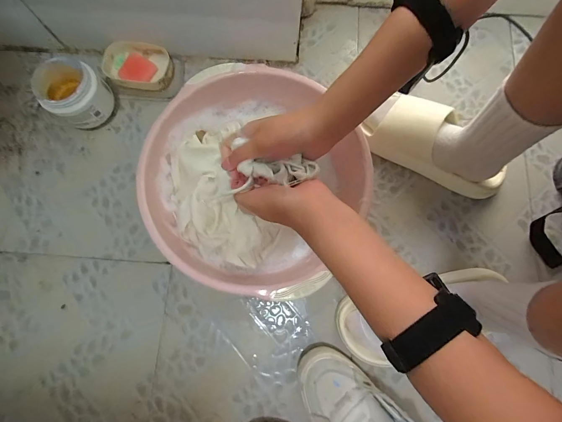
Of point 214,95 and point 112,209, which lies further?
point 112,209

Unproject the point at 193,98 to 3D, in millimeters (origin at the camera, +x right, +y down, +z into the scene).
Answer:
(-125, -160, 409)

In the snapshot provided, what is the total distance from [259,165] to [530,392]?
263 mm

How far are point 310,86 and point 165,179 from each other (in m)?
0.25

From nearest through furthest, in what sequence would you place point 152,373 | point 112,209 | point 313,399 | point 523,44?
point 313,399, point 152,373, point 112,209, point 523,44

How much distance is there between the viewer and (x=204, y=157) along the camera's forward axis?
15.91 inches

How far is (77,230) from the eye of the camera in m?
0.49

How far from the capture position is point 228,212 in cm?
39.0

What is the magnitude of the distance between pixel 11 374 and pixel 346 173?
606 mm

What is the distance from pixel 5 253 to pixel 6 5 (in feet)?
1.35

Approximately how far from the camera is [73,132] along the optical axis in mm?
533

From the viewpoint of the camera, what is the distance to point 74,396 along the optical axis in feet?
1.44

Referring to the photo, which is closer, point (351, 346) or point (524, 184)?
point (351, 346)

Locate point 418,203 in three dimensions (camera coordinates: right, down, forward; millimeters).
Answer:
(238, -13, 494)

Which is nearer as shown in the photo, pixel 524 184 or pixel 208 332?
pixel 208 332

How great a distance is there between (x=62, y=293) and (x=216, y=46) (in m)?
0.50

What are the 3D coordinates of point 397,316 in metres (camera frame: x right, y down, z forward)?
(0.086, 0.078, 0.211)

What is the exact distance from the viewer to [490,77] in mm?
566

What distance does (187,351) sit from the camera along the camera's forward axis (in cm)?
44.9

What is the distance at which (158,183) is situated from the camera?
0.41 metres

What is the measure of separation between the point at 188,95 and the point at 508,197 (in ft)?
1.83

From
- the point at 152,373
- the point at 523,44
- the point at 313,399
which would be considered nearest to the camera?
the point at 313,399

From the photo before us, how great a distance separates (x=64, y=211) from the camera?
501mm
